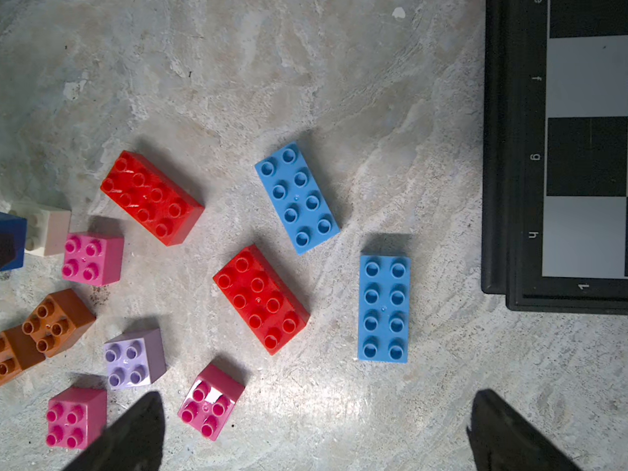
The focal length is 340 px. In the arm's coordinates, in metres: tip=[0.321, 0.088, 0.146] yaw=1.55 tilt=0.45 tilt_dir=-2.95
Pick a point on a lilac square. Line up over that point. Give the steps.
Lilac square: at (133, 358)
Spot straight below the gripper: (335, 288)
Offset right in the image ≈ -0.138 m
Offset up in the image ≈ -0.045 m
Image right, in the arm's axes = (cos(yaw), sin(yaw)) = (cos(1.55), sin(1.55)) = (0.021, 1.000)
Image up, in the arm's axes = (-sin(yaw), cos(yaw)) = (-1.000, 0.021)
Move = offset right × image right + offset up × image up = -0.138 × (0.021, 1.000) + (-0.045) × (-1.000, 0.021) = (0.042, -0.139) m
Goal = tip + move = (0.321, 0.088) + (0.042, -0.139) = (0.363, -0.051) m
Length of the move = √(0.042² + (-0.139)²) = 0.145 m
Already lined up (within 0.02 m)? 0.145 ≥ 0.02, so no
